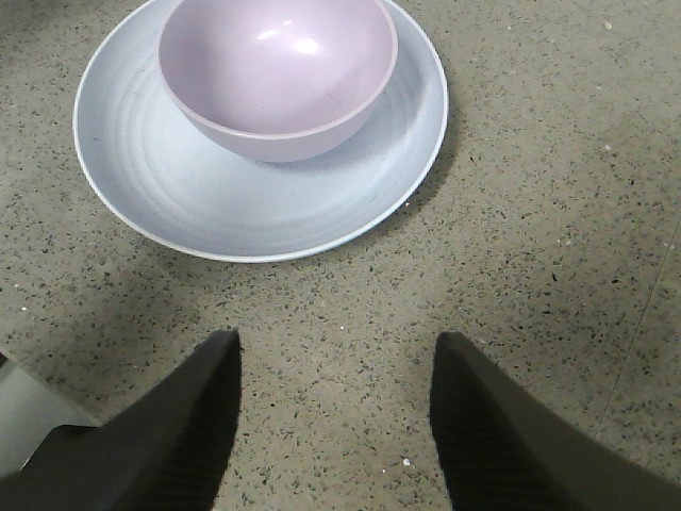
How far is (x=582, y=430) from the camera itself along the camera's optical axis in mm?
259

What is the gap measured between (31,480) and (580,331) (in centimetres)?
27.1

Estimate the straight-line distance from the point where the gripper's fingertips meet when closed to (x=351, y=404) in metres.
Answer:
0.15

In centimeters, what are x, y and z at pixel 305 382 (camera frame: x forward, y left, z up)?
(26.9, 1.7, -7.3)

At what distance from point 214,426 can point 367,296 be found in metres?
0.20

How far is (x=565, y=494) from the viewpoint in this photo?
63mm

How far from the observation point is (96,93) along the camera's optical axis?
1.032ft

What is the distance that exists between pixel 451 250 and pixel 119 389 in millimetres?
190

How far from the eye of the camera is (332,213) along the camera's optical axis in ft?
0.99

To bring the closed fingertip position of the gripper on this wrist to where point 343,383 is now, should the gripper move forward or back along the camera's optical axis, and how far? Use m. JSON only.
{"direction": "forward", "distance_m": 0.148}

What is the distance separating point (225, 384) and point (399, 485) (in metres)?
0.18

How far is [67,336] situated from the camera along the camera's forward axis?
0.924 ft

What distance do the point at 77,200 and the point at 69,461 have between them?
0.925 feet

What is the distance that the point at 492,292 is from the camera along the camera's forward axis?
0.948 ft

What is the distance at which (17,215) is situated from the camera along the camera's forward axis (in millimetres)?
314

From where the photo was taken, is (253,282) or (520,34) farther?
(520,34)

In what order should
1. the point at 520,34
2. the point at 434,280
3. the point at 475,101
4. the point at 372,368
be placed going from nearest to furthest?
1. the point at 372,368
2. the point at 434,280
3. the point at 475,101
4. the point at 520,34

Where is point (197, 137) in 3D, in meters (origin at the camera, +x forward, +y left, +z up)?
(0.322, 0.086, 0.062)

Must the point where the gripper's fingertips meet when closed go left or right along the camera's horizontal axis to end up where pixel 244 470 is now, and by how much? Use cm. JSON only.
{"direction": "left", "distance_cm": 4.6}

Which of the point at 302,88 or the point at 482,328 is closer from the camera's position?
the point at 482,328

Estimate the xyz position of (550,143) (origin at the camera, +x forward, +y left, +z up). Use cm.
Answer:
(33.3, -13.2, 6.0)

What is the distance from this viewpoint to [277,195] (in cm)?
30.8

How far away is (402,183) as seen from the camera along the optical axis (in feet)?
0.98

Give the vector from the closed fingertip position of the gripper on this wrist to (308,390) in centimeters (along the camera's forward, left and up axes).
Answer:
(14.7, 1.6, -4.6)

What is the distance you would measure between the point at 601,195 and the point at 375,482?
20.7 cm

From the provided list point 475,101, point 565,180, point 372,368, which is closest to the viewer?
point 372,368

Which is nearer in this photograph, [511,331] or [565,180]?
[511,331]
